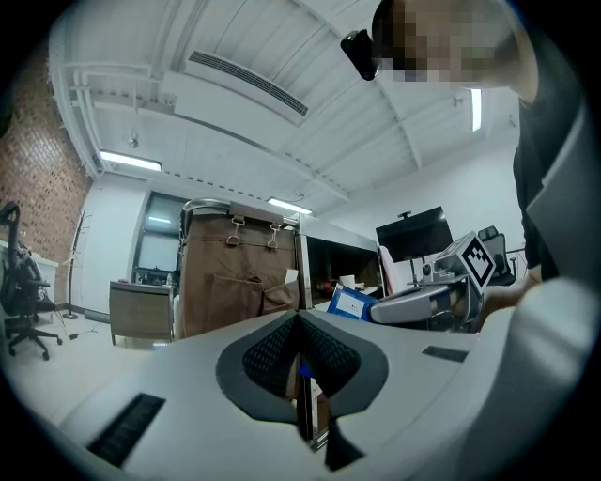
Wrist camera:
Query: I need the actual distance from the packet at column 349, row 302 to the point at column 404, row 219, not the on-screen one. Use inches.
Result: It's about 125.3 in.
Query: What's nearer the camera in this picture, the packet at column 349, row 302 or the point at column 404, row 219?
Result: The packet at column 349, row 302, by the look of it.
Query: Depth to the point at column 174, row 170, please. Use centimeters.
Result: The depth is 214.6 cm.
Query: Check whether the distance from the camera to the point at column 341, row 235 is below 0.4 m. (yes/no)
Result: No
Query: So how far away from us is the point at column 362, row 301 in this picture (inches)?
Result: Depth: 6.6 in.
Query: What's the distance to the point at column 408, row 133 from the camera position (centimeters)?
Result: Approximately 173.0 cm.
